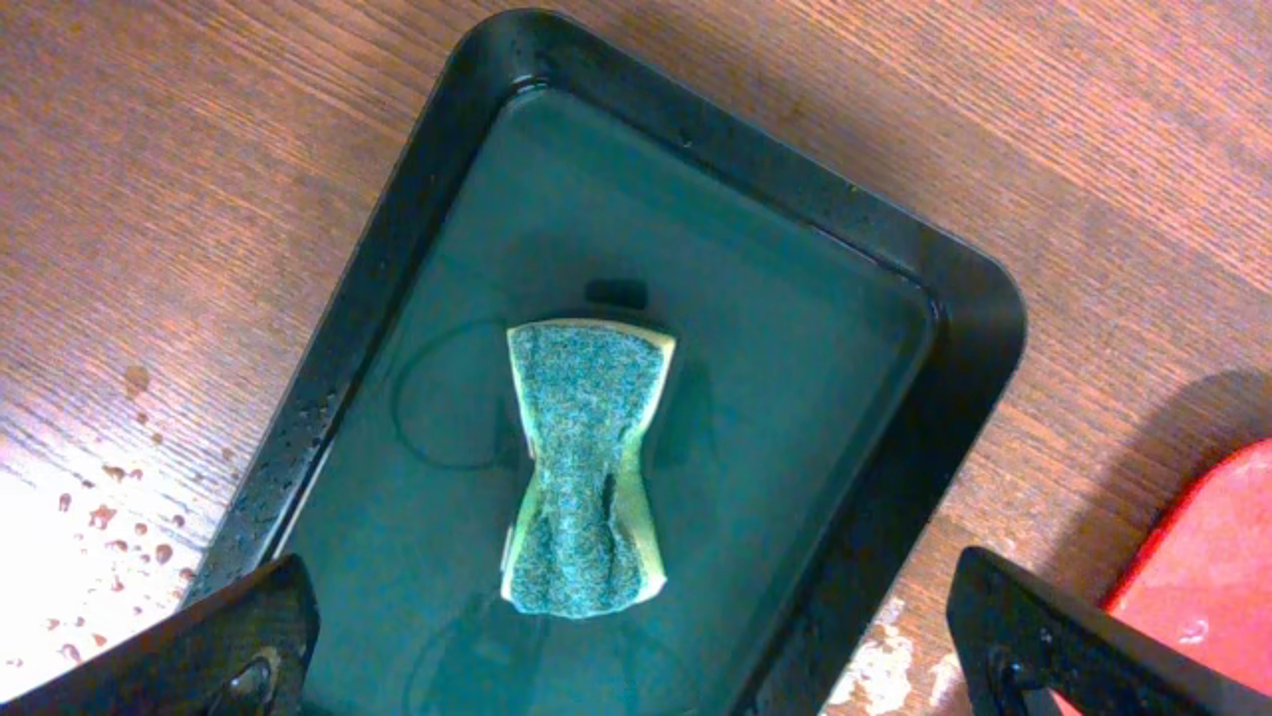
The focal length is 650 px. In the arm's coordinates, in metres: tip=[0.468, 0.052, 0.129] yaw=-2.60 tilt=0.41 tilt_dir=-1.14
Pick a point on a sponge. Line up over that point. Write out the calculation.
Sponge: at (589, 364)
Where the gripper would land: (618, 449)
Offset right in the picture ≈ -0.010 m
Offset up in the picture ≈ 0.027 m
Picture right, in the arm's axes = (cos(yaw), sin(yaw)) = (cos(-2.60), sin(-2.60)) = (-0.857, -0.516)
Picture up, in the arm's axes = (-sin(yaw), cos(yaw)) = (0.516, -0.857)
Move = offset right * picture right + offset up * picture up = -0.010 * (-0.857, -0.516) + 0.027 * (0.516, -0.857) = (0.023, -0.018) m
Goal = tip + move = (0.468, 0.052) + (0.023, -0.018) = (0.491, 0.034) m
Length of the move = sqrt(0.023^2 + (-0.018)^2) = 0.029 m
Already lined up (within 0.02 m)? 0.029 >= 0.02, so no
